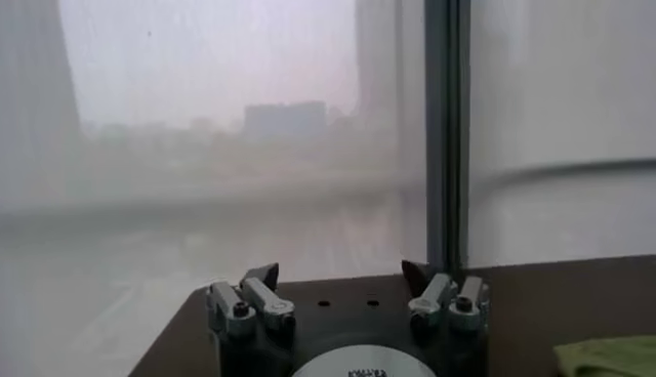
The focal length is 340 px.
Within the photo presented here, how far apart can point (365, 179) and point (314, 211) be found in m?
0.123

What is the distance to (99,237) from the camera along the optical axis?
27.35 inches

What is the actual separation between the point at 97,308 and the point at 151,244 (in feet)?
0.672

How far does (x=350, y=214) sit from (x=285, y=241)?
14.6 cm

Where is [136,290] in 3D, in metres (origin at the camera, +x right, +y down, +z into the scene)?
(-0.419, 0.218, 0.727)

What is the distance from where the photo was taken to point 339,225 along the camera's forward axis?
0.705 metres

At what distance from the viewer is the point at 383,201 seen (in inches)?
27.45

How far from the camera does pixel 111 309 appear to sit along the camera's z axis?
737mm

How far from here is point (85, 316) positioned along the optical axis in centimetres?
73.8

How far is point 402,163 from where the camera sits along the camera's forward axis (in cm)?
68.0

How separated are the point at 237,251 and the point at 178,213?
141mm

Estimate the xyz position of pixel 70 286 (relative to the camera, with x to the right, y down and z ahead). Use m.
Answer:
(-0.560, 0.208, 0.720)

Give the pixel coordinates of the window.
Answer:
(236, 113)

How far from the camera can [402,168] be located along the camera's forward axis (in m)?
0.681

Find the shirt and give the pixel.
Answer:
[606, 355]

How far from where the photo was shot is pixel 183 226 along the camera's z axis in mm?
694
